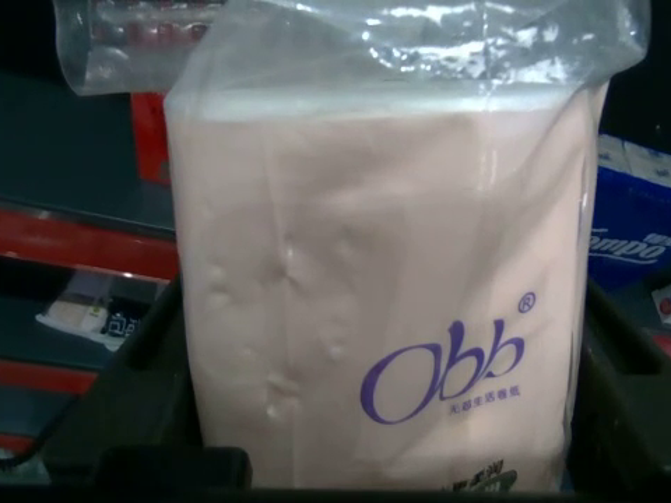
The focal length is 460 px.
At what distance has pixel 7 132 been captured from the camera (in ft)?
1.25

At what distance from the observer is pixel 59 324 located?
27.39 inches

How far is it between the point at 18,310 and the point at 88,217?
1.546 ft

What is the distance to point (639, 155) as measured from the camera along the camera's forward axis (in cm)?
34.8

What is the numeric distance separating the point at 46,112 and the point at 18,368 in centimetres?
46.4

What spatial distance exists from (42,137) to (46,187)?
0.06 metres

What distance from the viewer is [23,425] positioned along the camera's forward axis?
3.171ft

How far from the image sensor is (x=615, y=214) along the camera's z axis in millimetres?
357

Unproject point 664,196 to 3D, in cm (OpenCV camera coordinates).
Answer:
(24.3, -4.1, 33.9)

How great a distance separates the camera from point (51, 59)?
40.9 centimetres

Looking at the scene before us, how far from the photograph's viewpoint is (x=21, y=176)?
0.36 metres

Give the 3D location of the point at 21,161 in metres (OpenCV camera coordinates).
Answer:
(-0.253, -0.073, 0.370)

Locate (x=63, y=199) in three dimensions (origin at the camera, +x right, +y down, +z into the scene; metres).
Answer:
(-0.214, -0.041, 0.360)

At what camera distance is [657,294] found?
1.544 feet

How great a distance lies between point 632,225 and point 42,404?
1123 millimetres

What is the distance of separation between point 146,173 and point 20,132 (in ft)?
0.37

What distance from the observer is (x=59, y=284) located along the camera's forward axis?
0.72m
